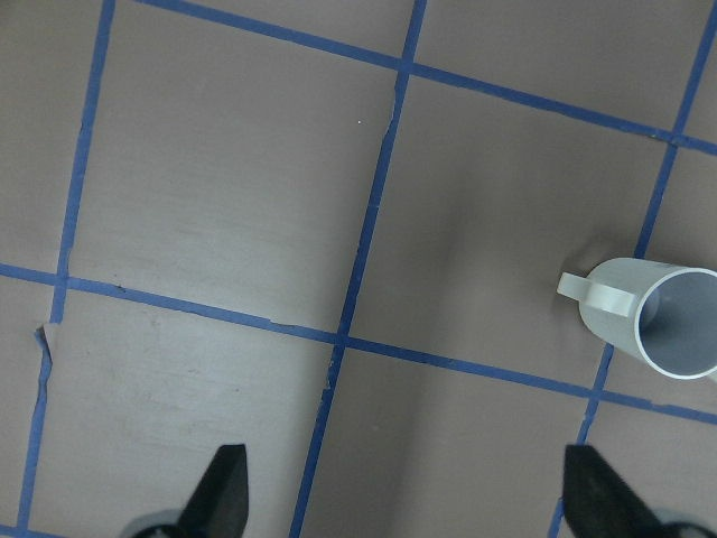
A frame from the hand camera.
[request] Find the distance between the cup near (x=653, y=308) and the camera.
[reply] Depth: 0.464 m.
[request] How far apart sideways are the gripper tips and the cup near (x=653, y=308), and in what direction?
[reply] Estimate: 0.249 m to the right.
